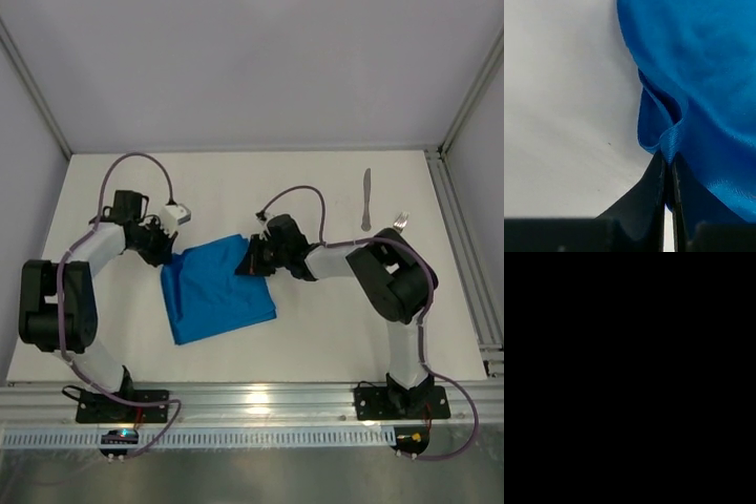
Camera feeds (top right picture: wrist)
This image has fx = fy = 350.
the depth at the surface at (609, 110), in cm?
about 18.5 centimeters
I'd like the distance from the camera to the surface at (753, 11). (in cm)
about 16.1 centimeters
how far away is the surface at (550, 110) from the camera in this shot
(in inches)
about 7.4 inches
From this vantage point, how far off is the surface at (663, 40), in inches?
about 6.7 inches
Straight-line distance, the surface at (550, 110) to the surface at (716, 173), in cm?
about 9.5 centimeters
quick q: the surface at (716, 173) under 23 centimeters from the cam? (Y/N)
Y
